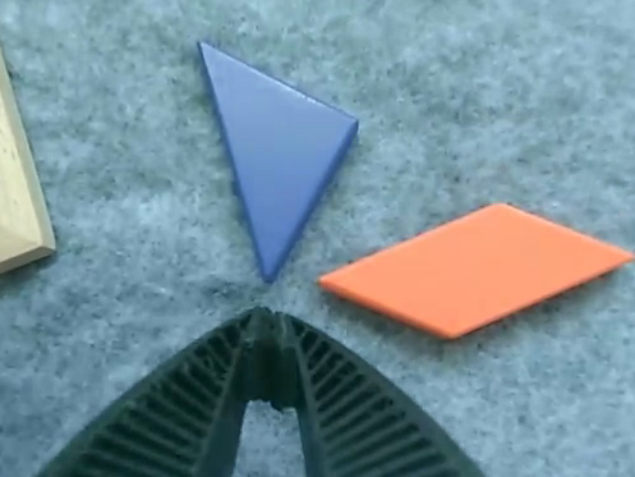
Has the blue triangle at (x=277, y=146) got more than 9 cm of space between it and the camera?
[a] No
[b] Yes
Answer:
b
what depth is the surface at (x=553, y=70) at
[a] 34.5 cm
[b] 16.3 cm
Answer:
b
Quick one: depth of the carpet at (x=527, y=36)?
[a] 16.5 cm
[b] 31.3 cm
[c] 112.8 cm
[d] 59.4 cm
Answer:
a
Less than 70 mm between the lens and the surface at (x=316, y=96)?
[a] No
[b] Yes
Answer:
a
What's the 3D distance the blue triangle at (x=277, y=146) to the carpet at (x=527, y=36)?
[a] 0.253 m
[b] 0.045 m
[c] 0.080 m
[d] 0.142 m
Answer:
c
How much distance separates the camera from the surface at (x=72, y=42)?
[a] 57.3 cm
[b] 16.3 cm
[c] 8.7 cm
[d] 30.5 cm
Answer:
b
